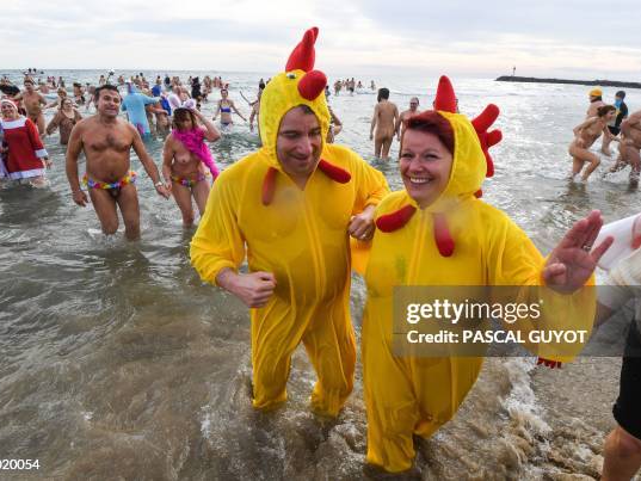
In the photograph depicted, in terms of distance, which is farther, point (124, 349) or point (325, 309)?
point (124, 349)

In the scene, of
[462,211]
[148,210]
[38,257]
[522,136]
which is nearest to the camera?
[462,211]

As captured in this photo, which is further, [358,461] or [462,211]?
[358,461]

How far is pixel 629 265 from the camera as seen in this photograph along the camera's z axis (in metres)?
1.76

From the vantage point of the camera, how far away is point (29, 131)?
773 centimetres

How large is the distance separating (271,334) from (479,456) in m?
1.56

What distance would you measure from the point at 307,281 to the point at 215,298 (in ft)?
8.99

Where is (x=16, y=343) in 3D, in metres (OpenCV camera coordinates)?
(-2.73, 0.92, 3.92)

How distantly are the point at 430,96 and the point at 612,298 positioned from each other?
169ft

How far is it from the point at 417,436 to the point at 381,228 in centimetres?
153

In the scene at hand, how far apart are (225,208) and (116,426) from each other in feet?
6.15

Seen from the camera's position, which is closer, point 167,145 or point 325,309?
point 325,309

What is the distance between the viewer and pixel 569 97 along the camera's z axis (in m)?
46.9

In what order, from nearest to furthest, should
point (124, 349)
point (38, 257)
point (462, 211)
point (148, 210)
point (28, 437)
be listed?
point (462, 211) → point (28, 437) → point (124, 349) → point (38, 257) → point (148, 210)

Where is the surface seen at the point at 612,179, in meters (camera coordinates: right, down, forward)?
(7.07, -1.47, 10.32)

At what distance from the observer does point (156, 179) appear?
5497 millimetres

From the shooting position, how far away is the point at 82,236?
640cm

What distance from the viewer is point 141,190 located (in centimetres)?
901

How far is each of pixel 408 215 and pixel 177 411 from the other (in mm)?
2325

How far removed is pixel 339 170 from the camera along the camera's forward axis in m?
2.17

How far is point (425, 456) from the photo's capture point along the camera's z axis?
2658 mm

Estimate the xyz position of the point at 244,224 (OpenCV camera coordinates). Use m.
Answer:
(-0.39, -0.08, 2.19)

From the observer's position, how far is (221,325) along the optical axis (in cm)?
424
